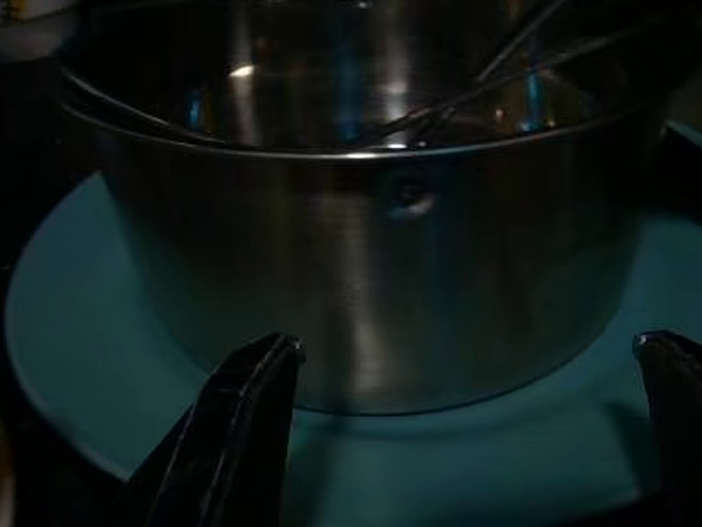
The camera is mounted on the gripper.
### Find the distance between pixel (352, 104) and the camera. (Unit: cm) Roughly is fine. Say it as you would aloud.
Twenty-three centimetres.

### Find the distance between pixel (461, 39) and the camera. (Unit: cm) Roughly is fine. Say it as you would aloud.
Twenty-two centimetres.

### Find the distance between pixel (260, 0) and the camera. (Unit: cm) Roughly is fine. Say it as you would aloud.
Twenty-one centimetres.

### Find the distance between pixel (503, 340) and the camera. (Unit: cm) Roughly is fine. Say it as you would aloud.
Fourteen centimetres.

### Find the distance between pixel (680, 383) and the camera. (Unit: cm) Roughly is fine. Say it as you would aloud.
Nine centimetres.

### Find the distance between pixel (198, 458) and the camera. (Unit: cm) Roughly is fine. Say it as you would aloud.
Eight centimetres.

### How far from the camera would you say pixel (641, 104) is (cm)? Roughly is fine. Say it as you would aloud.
Thirteen centimetres.

